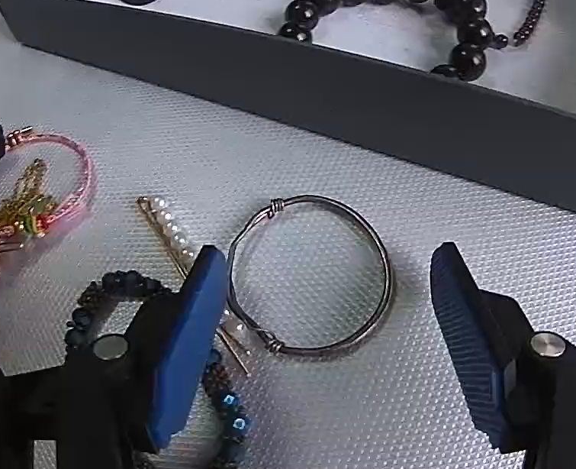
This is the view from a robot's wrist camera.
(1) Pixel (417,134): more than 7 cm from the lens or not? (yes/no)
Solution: yes
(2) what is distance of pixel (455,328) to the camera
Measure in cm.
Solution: 10
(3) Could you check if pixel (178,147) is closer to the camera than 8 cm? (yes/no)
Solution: no
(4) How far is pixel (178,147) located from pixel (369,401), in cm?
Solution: 11
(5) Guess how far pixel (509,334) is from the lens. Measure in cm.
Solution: 8
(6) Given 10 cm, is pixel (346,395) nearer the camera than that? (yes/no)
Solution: no
